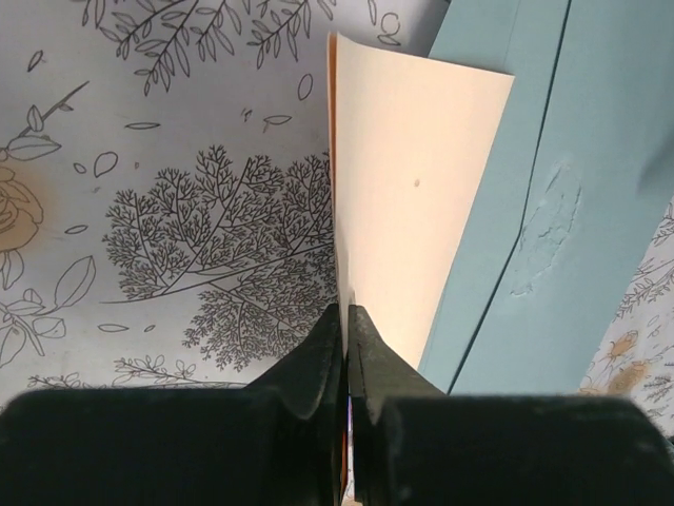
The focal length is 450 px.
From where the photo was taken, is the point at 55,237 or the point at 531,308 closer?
the point at 55,237

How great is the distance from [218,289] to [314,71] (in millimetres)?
78

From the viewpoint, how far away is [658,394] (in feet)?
1.001

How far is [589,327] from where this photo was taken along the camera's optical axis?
23.1 centimetres

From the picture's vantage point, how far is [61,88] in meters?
0.115

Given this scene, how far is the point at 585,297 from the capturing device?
8.50 inches

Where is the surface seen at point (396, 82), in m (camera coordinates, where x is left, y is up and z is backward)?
(-0.016, 0.047, -0.124)

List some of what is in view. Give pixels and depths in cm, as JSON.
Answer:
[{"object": "envelope", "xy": [557, 158], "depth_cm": 16.8}, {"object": "letter", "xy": [410, 200], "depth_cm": 14.5}]

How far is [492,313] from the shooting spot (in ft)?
0.644

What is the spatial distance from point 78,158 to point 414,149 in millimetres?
94

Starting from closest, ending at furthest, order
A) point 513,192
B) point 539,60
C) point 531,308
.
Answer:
1. point 539,60
2. point 513,192
3. point 531,308

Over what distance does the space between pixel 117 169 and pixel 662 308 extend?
28.2cm

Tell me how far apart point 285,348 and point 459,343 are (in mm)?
77

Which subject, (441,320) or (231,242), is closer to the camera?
(231,242)

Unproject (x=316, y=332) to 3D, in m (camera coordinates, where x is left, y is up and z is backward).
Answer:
(0.005, -0.020, -0.114)

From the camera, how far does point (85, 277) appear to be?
141mm

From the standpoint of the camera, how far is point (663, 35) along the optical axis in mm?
156

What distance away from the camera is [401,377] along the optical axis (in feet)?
0.280
